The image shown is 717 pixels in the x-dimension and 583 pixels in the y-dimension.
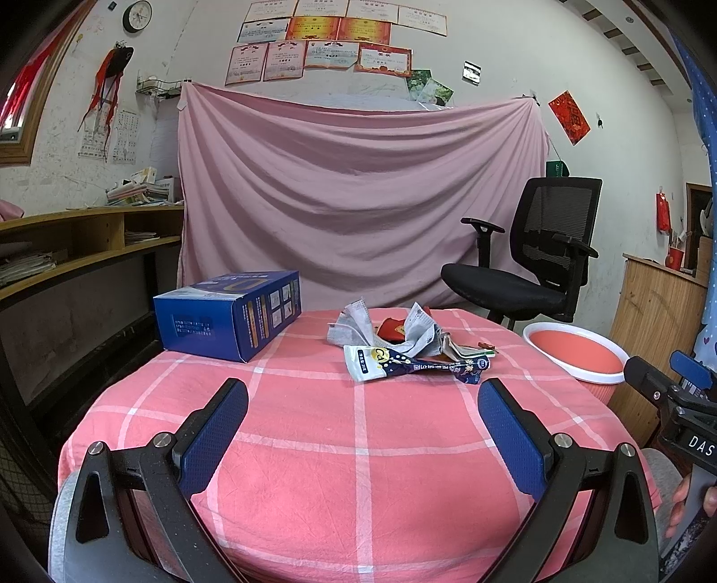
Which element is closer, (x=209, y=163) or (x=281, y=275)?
(x=281, y=275)

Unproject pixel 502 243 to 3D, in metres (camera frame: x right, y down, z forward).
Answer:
(0.709, -0.297, 1.213)

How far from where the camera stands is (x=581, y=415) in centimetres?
19.1

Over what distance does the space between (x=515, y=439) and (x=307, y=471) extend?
5.52 inches

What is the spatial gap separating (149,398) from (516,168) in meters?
1.579

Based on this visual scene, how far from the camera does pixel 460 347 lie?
34.9cm

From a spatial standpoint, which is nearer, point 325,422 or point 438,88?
point 325,422

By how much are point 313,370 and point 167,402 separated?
15.6 cm

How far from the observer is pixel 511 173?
1.131m

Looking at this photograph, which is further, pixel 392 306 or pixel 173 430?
pixel 392 306

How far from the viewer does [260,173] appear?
1033 millimetres

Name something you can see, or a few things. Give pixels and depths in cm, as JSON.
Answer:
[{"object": "table", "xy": [314, 449], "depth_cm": 18.0}, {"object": "blue-and-white wrapper", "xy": [412, 363], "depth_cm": 27.6}, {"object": "blue box", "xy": [229, 314], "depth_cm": 26.4}]

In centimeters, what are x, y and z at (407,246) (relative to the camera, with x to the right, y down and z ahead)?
(21.4, -25.6, 121.2)

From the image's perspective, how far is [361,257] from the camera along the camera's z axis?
1192 mm

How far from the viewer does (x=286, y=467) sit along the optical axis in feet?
0.520

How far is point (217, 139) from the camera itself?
94.3 cm

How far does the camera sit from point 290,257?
45.25 inches

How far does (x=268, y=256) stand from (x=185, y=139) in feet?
2.314
